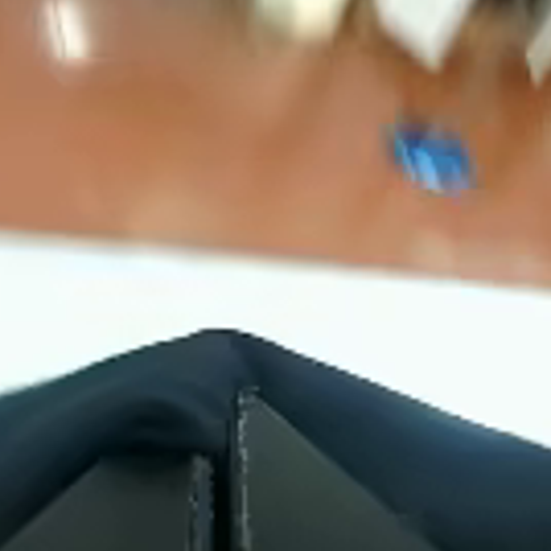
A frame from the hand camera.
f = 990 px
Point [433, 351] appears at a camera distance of 84.0 centimetres.
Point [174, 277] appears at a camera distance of 78.5 centimetres.
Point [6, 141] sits 81.5 centimetres from the camera.
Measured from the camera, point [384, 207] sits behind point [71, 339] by 24.4 centimetres.
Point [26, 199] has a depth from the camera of 78.2 centimetres.
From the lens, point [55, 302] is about 72.2 centimetres away.
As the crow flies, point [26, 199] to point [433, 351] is 35.9 centimetres.
